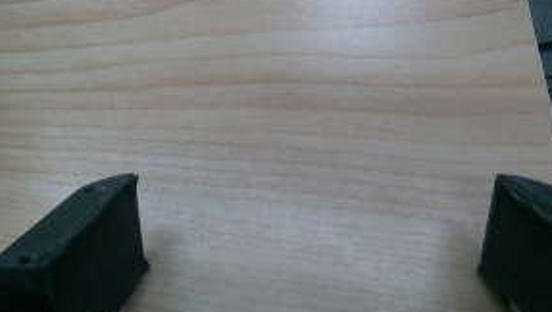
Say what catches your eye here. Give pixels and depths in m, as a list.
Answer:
- table (256,85): 0.131 m

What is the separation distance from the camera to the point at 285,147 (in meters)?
0.12

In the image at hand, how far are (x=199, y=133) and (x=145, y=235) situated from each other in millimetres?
33

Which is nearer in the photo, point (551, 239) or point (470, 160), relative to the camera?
point (551, 239)

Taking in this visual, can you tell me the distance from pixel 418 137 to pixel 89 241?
0.09 meters

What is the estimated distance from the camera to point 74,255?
0.07m

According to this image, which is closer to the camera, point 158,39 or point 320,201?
point 320,201

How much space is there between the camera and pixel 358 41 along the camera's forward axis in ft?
0.46

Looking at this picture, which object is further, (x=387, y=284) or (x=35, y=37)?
(x=35, y=37)

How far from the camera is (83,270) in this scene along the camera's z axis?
67 mm

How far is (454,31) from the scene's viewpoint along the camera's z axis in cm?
14.2

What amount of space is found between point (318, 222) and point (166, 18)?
0.291 ft

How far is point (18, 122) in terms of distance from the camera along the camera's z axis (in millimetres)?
124

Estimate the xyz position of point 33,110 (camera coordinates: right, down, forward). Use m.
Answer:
(-0.073, -0.014, 0.126)

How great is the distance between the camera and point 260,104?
127mm

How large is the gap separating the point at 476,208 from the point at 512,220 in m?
0.03

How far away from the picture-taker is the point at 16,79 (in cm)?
13.2

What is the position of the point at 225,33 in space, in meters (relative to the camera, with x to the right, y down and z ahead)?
(-0.017, -0.041, 0.141)
